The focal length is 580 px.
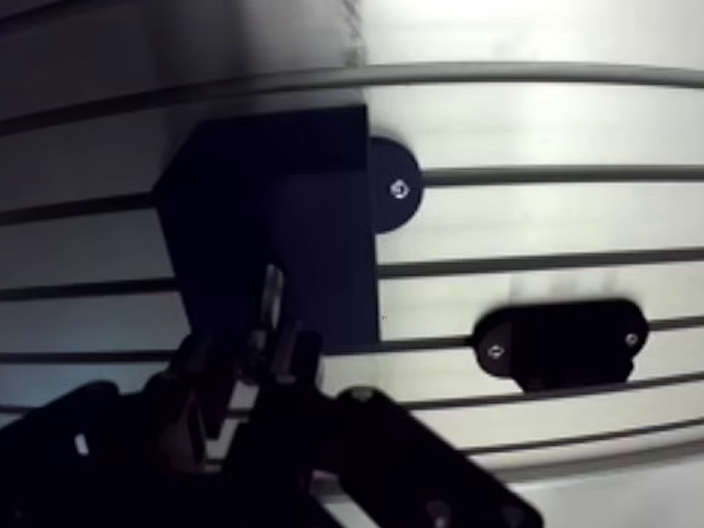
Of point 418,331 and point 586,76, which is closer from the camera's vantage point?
point 586,76

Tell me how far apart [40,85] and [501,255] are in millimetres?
239

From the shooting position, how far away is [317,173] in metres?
0.186

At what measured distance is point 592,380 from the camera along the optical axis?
11.35 inches

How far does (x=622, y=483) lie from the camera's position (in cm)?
38.3

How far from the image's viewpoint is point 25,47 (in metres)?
0.223

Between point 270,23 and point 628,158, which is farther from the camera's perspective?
point 628,158

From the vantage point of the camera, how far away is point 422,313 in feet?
1.003

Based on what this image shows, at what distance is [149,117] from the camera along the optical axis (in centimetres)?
24.6

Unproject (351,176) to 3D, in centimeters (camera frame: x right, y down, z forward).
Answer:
(0.0, -2.8, 18.6)

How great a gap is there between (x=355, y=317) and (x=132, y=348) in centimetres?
16.9

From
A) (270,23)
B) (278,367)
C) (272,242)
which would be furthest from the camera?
(270,23)

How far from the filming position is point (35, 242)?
0.926 ft

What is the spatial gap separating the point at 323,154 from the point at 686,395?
0.309m

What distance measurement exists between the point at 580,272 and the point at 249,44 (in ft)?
0.654

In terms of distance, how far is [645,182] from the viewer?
261 mm

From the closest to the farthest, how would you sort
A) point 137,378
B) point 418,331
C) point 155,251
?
1. point 155,251
2. point 418,331
3. point 137,378

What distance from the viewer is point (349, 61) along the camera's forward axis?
9.14 inches

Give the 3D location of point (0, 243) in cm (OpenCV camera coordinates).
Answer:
(-19.6, -1.3, 28.3)

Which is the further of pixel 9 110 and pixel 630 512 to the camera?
pixel 630 512

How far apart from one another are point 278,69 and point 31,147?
0.131 metres

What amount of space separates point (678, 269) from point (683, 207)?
4.1 centimetres

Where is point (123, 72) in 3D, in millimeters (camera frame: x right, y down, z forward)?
(-101, -85, 233)
